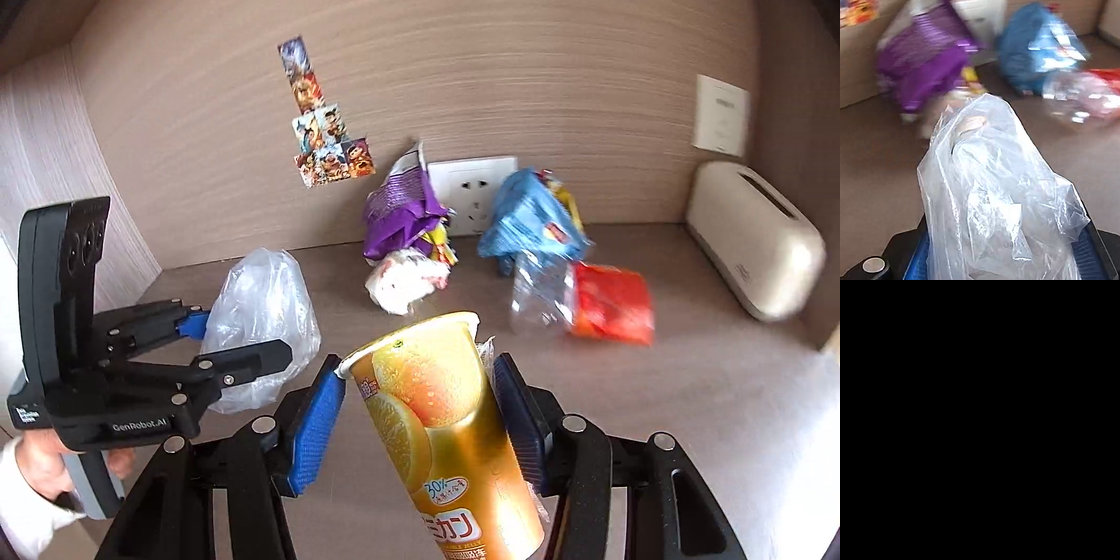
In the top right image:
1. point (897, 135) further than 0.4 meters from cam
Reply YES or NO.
NO
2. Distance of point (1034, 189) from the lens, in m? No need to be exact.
0.10 meters
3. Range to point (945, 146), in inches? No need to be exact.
4 inches
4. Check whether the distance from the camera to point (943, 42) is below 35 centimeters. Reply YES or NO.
YES
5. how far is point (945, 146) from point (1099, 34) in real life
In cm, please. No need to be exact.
44 centimeters
